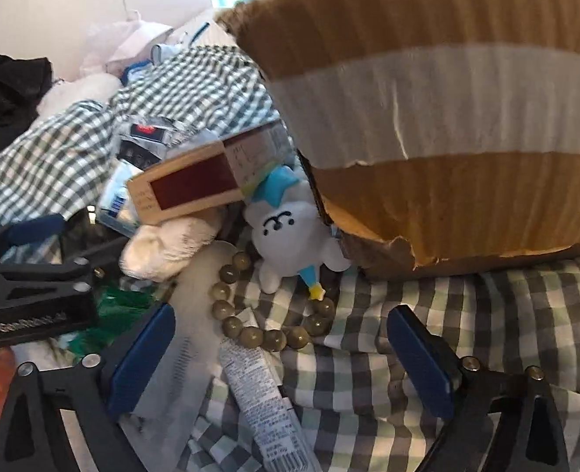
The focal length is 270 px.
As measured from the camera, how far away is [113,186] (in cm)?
15.7

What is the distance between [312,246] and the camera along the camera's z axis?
5.37 inches

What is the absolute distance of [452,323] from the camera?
0.12 m

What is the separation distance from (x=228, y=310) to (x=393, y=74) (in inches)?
5.13

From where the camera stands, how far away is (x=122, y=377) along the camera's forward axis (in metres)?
0.06

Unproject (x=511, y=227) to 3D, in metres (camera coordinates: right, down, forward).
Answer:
(0.080, -0.002, 0.073)

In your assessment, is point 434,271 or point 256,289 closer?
point 434,271

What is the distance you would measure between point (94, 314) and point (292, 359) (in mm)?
97

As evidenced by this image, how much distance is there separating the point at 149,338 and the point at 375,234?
89 mm

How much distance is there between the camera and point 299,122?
0.07 metres

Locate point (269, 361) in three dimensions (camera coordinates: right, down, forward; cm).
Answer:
(-1.0, 6.4, 12.7)

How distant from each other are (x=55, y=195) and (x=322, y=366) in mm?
270

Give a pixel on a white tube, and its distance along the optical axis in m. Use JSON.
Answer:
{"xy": [268, 406], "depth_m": 0.109}

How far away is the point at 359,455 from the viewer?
0.09m

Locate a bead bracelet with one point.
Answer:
[264,335]

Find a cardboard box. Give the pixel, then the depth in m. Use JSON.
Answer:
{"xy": [458, 110], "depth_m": 0.051}

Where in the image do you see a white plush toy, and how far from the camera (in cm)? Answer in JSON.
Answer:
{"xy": [287, 237], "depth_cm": 13.5}

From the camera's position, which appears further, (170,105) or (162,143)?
(170,105)

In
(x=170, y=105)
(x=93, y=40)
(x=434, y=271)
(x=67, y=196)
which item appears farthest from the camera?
(x=93, y=40)

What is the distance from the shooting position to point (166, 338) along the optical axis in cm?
9.7

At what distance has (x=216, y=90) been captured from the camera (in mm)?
334
